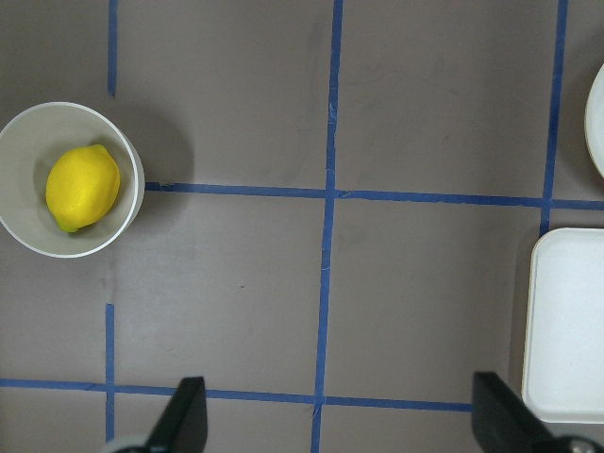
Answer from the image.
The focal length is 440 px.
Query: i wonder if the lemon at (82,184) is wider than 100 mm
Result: no
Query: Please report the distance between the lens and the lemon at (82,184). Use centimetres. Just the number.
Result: 43.5
